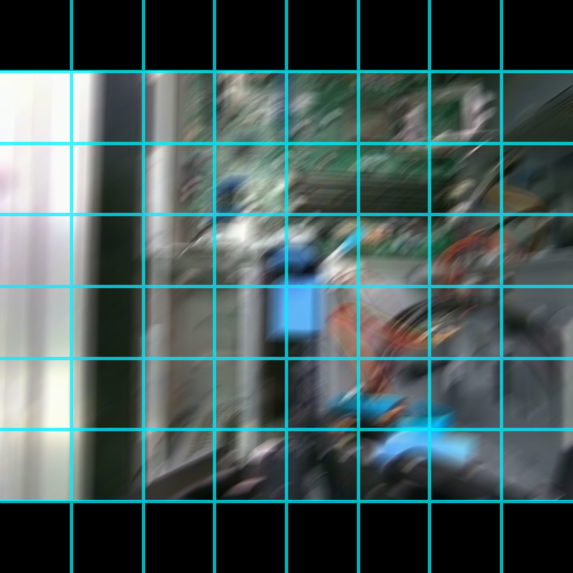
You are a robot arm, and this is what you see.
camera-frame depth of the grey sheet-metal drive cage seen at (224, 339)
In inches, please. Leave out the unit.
12.6

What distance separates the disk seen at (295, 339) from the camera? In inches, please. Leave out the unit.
6.7

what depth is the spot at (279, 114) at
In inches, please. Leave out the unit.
12.4

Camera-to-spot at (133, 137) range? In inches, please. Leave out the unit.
5.8

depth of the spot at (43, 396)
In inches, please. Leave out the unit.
12.2

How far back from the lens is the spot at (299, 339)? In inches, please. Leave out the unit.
6.7

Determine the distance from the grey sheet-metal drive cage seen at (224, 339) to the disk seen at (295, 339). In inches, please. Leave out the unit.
6.4

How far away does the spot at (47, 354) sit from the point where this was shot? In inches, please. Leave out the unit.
12.2

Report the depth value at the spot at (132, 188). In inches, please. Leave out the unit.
5.8

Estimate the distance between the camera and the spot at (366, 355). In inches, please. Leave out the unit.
10.3

